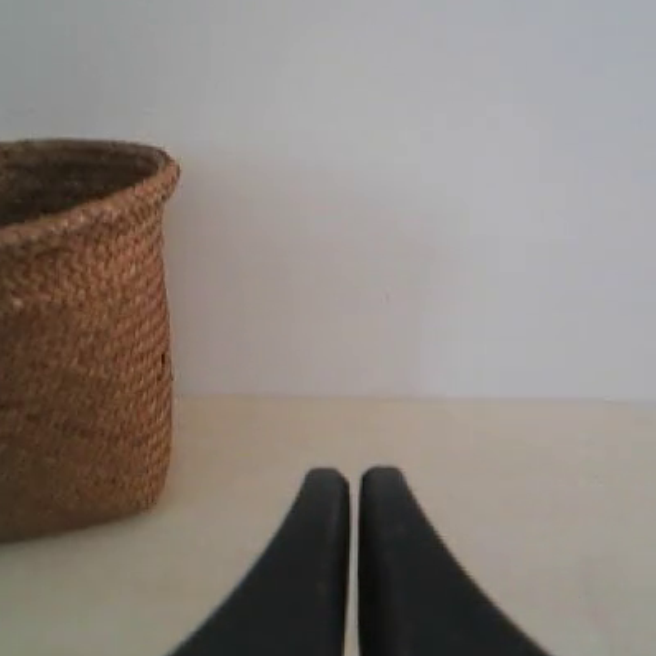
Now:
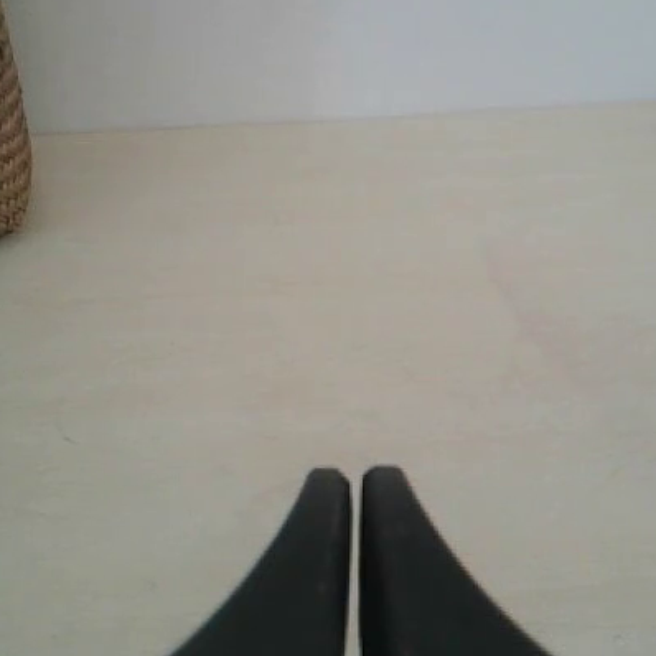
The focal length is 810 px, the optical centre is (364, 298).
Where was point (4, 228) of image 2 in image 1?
[142, 505]
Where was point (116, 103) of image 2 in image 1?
[246, 375]
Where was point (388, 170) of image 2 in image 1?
[487, 464]
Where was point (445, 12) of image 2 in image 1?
[545, 319]
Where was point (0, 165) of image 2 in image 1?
[149, 454]
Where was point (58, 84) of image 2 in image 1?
[199, 358]
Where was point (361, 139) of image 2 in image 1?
[462, 424]
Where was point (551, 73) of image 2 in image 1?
[644, 374]
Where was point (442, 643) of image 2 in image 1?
on the gripper
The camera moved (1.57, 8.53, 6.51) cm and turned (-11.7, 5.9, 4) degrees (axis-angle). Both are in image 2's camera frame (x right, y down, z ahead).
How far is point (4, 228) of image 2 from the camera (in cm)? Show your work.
Same point in image 1: (142, 505)
Lens distortion: small
With the camera's turn undone = (142, 505) rotated by (11.7, -5.9, -4) degrees = (68, 357)
Parallax in y = 357 - 228 = 129 px
Pixels from centre = 357 - 298 = 59 px
Depth = (focal length * move down - pixels from centre * move ahead) / parallax = (810 * 8.53 - 59 * 6.51) / 129 = (6909.3 - 384.09) / 129 = 6525.21 / 129 = 50.6 cm
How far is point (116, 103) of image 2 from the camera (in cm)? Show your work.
Same point in image 1: (246, 375)
Lens distortion: small
With the camera's turn undone = (246, 375) rotated by (11.7, -5.9, -4) degrees = (159, 220)
Parallax in y = 220 - 103 = 117 px
Pixels from centre = 220 - 298 = -78 px
Depth = (focal length * move down - pixels from centre * move ahead) / parallax = (810 * 8.53 - (-78) * 6.51) / 117 = (6909.3 - (-507.78)) / 117 = 7417.08 / 117 = 63.4 cm
